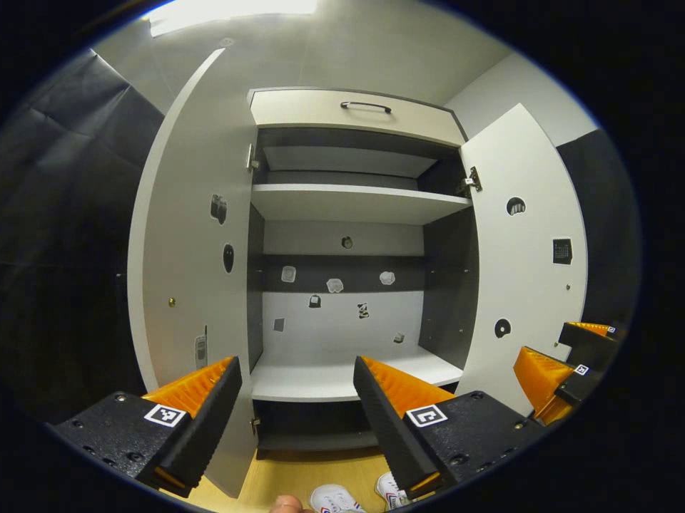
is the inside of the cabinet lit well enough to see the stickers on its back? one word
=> Yes
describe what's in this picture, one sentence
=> A fisheye view of an open white and dark cabinet with stickers on its doors and back, orange and black gripper fingers in the foreground, and someone's white shoes at the bottom.
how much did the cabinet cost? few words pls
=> Can't tell from a photo.
I want to know how far the point near (341, 314) is from the camera. [inches] Round it.
=> 25 inches
